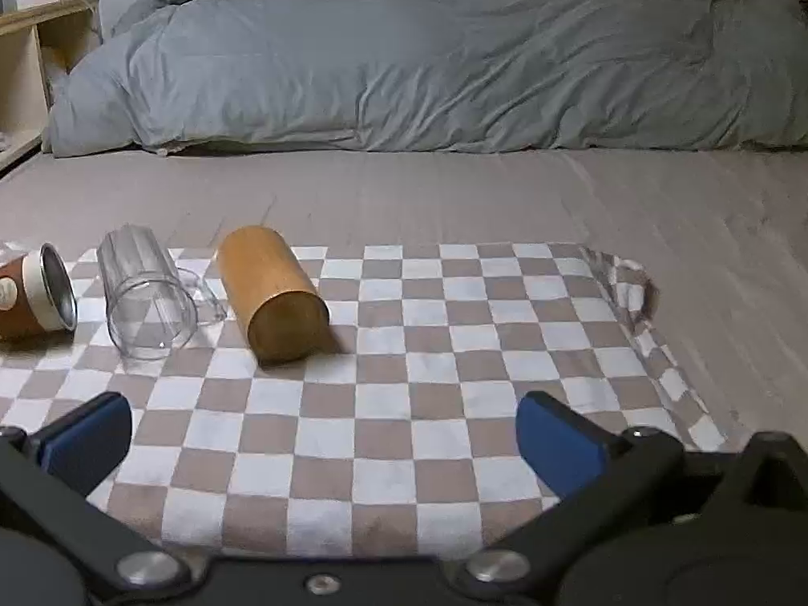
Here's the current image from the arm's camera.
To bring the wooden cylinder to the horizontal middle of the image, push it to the right.
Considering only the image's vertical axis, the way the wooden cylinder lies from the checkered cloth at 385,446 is up.
